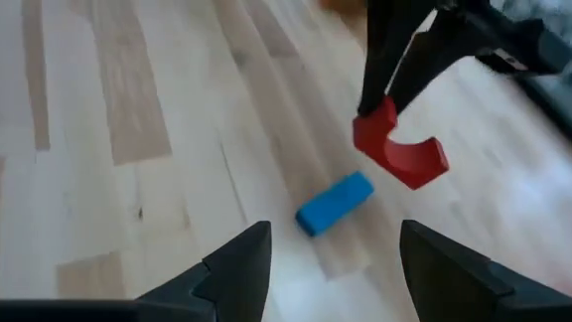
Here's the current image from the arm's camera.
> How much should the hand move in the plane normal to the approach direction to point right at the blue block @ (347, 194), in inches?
Shift 1.1 in to the right and 2.2 in down.
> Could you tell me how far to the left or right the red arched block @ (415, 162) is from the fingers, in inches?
Something like 2.7 in to the right.
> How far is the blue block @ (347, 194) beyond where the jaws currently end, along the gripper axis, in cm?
Around 16.9 cm forward.
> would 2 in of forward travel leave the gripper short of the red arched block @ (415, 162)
Yes
